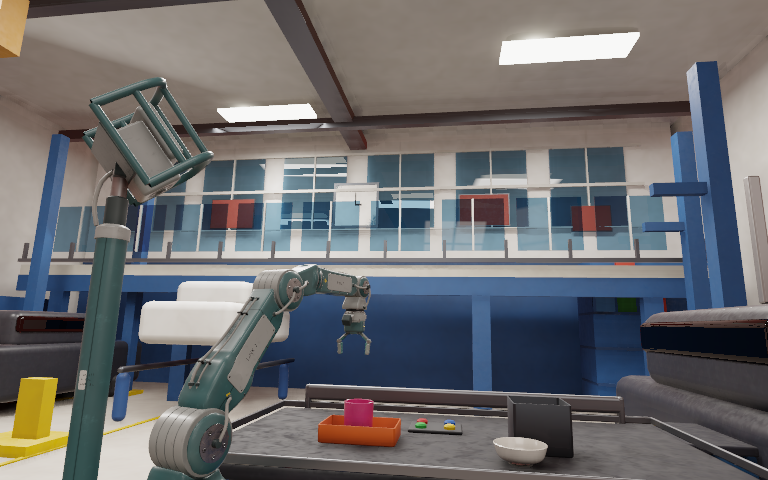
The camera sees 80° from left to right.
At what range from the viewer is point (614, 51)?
657.2cm

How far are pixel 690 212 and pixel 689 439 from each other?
590.0 cm

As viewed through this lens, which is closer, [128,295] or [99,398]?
[99,398]

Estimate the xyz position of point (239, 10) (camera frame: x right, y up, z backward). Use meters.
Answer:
(-1.912, 3.037, -6.094)

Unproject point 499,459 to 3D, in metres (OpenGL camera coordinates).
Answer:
(0.291, -0.554, -1.162)

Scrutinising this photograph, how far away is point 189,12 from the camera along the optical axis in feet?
20.193

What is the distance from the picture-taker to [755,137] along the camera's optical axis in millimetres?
6620

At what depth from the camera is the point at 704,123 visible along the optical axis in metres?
4.659

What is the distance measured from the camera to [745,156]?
6849mm

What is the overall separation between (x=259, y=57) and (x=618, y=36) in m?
5.201

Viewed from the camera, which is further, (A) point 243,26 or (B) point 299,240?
(B) point 299,240

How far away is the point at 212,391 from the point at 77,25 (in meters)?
7.641

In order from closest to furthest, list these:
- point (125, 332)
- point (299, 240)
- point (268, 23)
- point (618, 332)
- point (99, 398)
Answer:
1. point (99, 398)
2. point (268, 23)
3. point (618, 332)
4. point (125, 332)
5. point (299, 240)

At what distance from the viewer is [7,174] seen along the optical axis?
867.2 centimetres

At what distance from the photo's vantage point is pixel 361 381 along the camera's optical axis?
351.80 inches

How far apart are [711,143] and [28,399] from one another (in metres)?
7.191

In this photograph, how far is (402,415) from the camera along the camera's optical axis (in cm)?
171.7

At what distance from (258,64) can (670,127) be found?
26.122ft

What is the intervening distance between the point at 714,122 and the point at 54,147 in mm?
9376

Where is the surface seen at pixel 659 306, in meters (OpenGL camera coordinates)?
(3.900, -0.941, -6.518)

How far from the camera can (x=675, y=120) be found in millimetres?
8965

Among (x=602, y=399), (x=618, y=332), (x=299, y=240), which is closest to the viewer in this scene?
(x=602, y=399)

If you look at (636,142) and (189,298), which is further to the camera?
(636,142)
